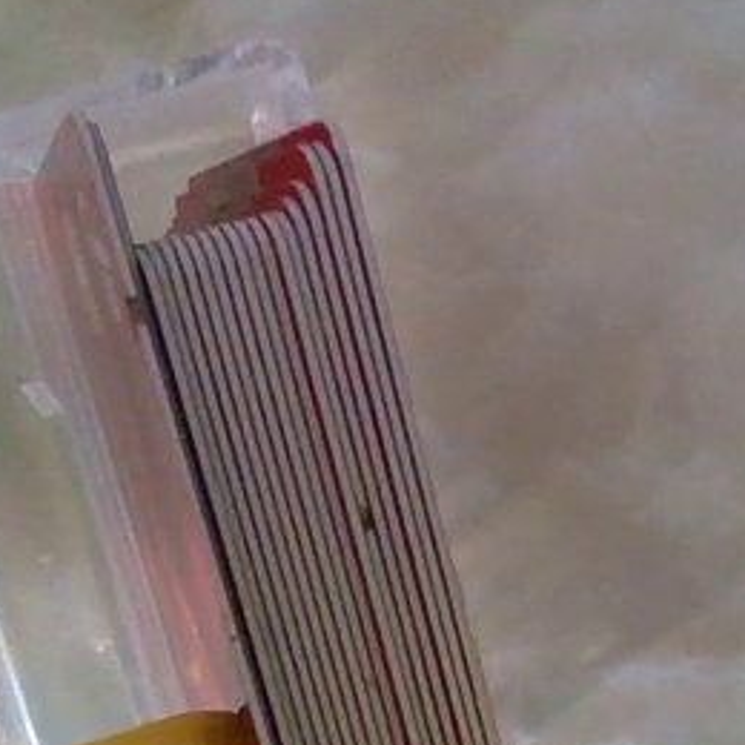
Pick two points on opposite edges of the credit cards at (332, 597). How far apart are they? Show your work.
Real span ≈ 1.5 cm
Endpoints: (236, 622), (449, 567)
Span in pixels = √((449 − 236)² + (622 − 567)²) = 220 px
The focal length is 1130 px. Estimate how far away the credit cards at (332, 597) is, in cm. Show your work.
Depth = focal length × real span / span in pixels = 1130 × 1.5 / 220 = 7.7 cm
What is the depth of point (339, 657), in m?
0.080
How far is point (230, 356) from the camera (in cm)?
7.7
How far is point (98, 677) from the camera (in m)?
0.172
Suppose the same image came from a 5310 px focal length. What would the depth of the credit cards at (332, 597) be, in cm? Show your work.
Depth = focal length × real span / span in pixels = 5310 × 1.5 / 220 = 36.2 cm
